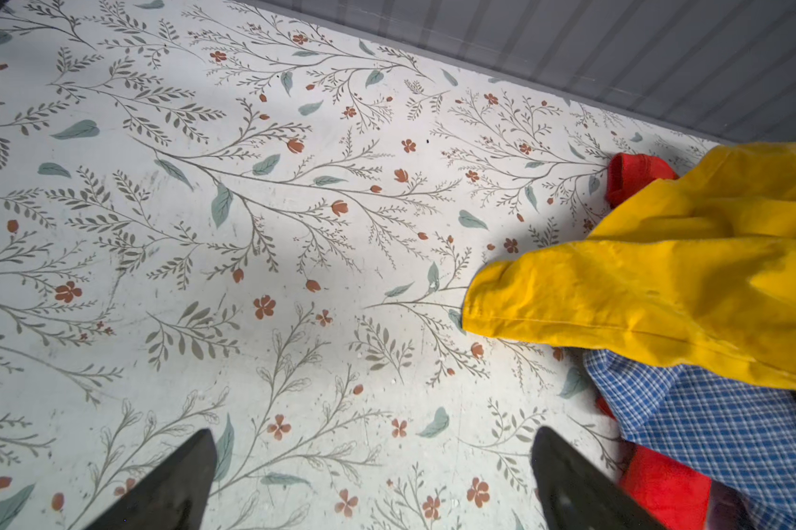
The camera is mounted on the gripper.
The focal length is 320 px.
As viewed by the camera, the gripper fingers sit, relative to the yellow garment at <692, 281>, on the left.
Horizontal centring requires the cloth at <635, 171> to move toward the left.
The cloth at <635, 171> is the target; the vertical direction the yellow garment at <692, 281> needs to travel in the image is up.
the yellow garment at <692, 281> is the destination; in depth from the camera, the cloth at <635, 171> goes closer
